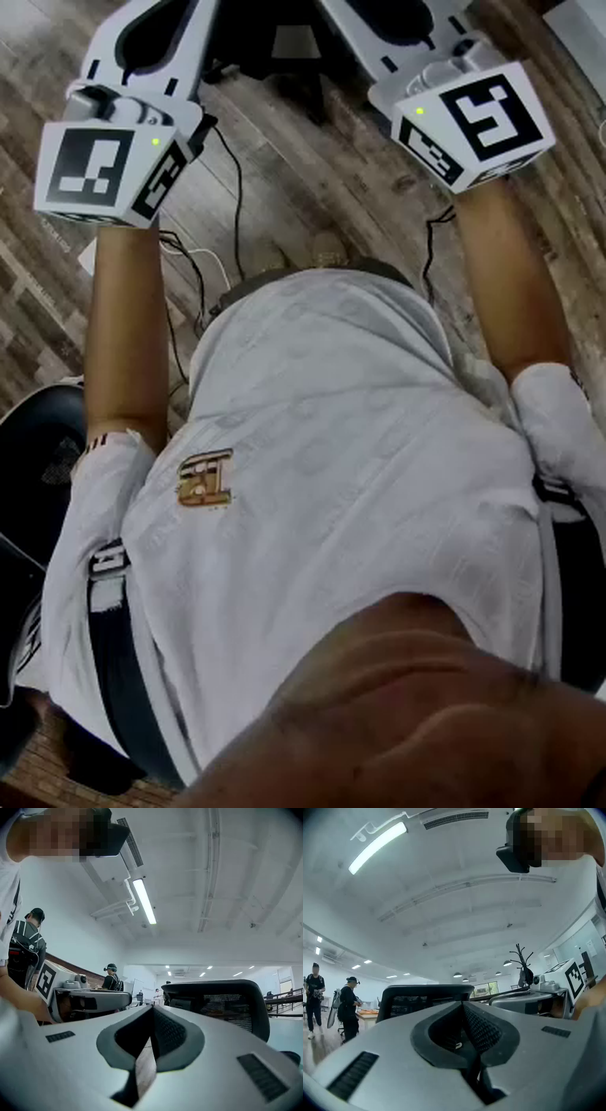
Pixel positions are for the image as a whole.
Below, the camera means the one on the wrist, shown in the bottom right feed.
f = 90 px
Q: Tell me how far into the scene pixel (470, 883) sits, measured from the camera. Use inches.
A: 89.6 in
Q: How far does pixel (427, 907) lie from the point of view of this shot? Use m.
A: 3.151 m
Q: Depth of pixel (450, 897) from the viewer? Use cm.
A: 288.9 cm
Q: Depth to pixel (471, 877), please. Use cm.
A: 208.6 cm
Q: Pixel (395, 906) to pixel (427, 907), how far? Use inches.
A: 47.9 in
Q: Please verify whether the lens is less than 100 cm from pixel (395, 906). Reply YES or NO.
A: NO
